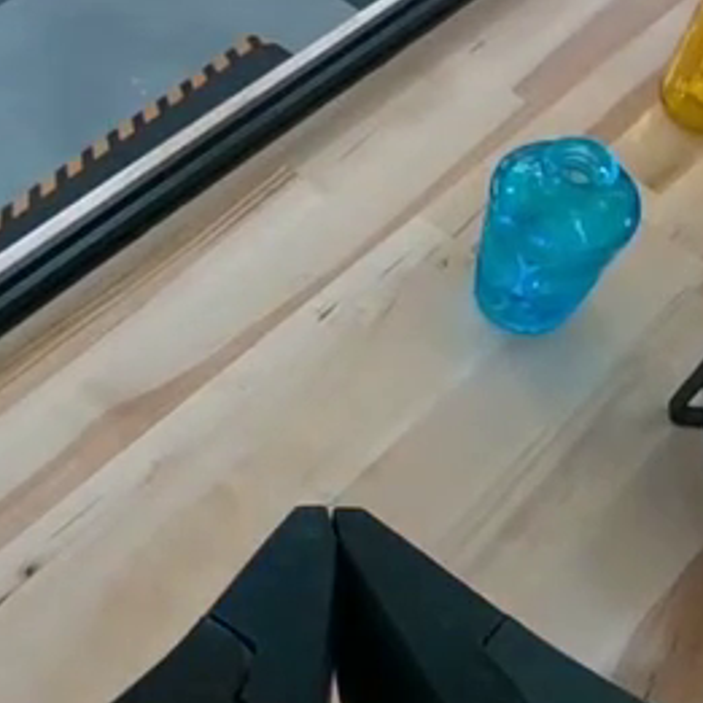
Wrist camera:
<question>To centre the teal-blue vase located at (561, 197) by trimming the frame, which side should I trim, left or right?</question>
<answer>Left</answer>
<question>If I pad the canvas so the teal-blue vase ends up centred, which side needs no padding, left or right?</question>
<answer>Left</answer>
